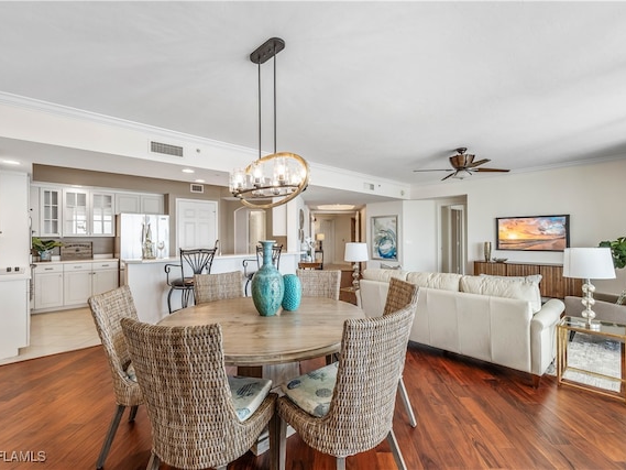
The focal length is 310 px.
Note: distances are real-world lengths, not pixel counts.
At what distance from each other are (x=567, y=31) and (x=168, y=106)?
10.2 feet

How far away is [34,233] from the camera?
5.55 meters

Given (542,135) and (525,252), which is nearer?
(542,135)

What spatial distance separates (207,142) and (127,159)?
3.06ft

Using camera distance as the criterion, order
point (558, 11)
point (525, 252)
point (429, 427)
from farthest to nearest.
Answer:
point (525, 252) → point (429, 427) → point (558, 11)

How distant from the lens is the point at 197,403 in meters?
1.23

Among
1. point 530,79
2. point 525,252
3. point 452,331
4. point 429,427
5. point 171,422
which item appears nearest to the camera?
point 171,422

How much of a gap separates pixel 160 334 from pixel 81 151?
2.87 m

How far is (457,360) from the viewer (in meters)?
3.13

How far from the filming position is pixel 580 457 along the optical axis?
5.65 ft

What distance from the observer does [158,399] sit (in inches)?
50.2

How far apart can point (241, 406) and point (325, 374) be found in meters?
0.52

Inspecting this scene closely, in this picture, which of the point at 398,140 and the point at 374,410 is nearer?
the point at 374,410

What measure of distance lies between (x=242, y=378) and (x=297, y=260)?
13.5 feet

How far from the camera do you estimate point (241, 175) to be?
8.41 feet

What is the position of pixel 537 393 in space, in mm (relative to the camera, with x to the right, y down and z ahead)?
(1812, 1279, 2434)

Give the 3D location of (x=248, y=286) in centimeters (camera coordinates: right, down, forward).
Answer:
(-101, 81, 488)

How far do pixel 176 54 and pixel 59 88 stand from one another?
1.24m

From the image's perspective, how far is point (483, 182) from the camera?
643cm

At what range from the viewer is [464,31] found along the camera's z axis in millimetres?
1864

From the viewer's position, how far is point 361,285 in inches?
148

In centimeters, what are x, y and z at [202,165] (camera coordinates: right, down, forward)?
(-139, -88, 397)

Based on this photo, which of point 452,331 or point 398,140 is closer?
point 452,331
